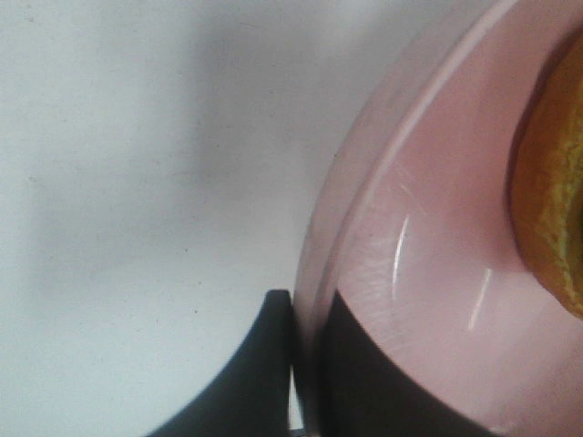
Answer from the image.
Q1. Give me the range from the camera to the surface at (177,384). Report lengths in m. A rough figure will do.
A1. Approximately 0.19m

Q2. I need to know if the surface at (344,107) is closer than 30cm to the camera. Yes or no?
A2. Yes

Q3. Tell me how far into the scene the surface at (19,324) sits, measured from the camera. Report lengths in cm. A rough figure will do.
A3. Approximately 16cm

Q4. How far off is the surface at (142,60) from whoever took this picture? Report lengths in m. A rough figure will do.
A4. Approximately 0.15m

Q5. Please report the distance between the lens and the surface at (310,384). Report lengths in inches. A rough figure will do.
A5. Approximately 4in

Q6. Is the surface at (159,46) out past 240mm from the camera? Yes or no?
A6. No

